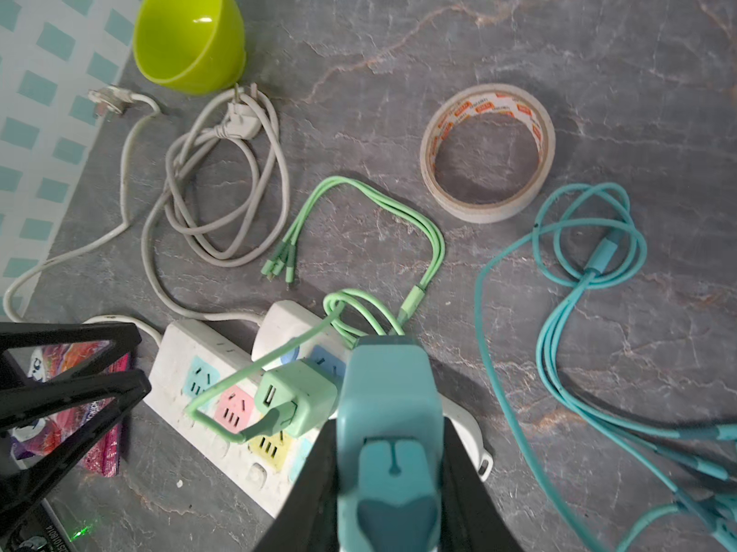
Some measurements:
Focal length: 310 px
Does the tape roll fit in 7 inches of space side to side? Yes
